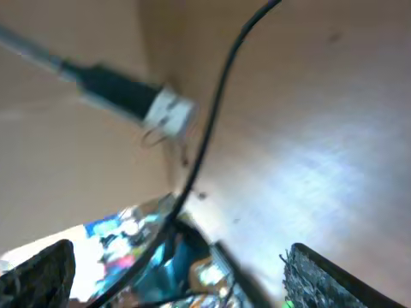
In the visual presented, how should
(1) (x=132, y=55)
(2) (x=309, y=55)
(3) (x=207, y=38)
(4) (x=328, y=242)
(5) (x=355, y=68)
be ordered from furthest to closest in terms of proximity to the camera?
(1) (x=132, y=55) > (3) (x=207, y=38) > (4) (x=328, y=242) > (2) (x=309, y=55) > (5) (x=355, y=68)

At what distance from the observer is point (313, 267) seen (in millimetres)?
80

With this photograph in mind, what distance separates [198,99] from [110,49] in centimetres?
35.8

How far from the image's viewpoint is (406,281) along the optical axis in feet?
0.796

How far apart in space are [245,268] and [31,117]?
2.087 ft

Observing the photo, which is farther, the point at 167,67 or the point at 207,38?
the point at 167,67

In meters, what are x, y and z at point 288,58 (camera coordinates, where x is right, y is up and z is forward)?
(0.081, 0.095, 0.282)

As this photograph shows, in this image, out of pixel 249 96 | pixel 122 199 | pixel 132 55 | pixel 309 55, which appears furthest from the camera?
pixel 122 199

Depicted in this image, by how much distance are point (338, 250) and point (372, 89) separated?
0.175 metres

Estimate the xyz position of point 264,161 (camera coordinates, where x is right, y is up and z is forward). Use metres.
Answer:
(0.078, -0.010, 0.376)

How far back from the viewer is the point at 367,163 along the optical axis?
0.787 feet

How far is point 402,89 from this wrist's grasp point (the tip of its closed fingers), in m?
0.191

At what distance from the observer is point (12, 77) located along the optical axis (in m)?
0.638

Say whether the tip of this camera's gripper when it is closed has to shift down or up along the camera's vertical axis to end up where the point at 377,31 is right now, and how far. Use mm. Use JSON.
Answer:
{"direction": "up", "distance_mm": 119}

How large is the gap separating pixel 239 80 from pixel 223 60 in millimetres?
43

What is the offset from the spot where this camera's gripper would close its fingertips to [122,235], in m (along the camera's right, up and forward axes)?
(-0.700, -0.657, 2.231)

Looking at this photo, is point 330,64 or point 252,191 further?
point 252,191

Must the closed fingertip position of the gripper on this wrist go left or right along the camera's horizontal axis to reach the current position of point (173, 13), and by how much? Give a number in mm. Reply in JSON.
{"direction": "left", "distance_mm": 49}

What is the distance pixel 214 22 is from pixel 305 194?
0.254m

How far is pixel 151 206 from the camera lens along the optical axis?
95.59 inches

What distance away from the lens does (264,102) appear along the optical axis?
33.7 centimetres

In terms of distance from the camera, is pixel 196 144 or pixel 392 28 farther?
pixel 196 144

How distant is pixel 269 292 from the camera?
49.4 cm

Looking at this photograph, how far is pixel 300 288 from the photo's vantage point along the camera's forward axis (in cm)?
8.7

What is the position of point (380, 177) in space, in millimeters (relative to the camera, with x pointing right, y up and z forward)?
(140, -19, 233)

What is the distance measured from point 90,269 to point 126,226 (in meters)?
0.539

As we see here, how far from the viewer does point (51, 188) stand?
0.777 metres
